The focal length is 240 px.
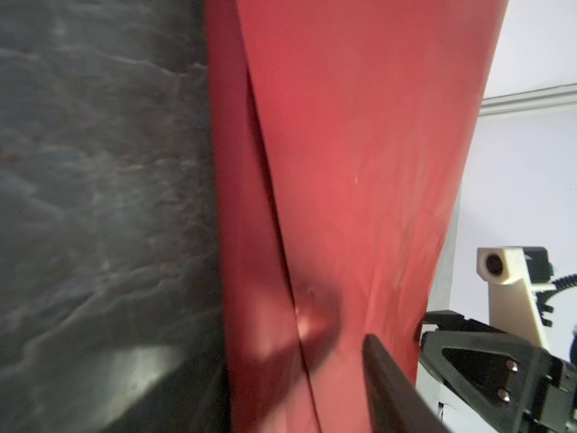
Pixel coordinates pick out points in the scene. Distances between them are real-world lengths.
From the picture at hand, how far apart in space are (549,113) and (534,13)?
0.291 metres

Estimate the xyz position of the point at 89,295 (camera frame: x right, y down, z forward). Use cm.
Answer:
(-5.2, 1.9, 6.6)

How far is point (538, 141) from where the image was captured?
52.1cm

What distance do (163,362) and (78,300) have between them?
0.033 m

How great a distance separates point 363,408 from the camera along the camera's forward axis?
0.157 meters

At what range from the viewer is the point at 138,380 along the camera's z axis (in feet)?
0.251

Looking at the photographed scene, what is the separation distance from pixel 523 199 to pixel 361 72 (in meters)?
0.694

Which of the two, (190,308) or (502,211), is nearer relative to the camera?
(190,308)

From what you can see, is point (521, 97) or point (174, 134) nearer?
point (174, 134)

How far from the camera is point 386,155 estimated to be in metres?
0.097

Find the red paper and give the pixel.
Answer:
(357, 150)

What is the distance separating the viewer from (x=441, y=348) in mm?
189

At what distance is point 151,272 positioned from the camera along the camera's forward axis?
0.250ft

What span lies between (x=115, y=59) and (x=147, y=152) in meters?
0.023

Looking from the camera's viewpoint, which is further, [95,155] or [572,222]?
[572,222]

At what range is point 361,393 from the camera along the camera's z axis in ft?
0.510

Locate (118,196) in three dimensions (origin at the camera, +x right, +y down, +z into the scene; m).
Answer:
(-0.046, -0.005, 0.068)

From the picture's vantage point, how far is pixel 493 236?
574 millimetres
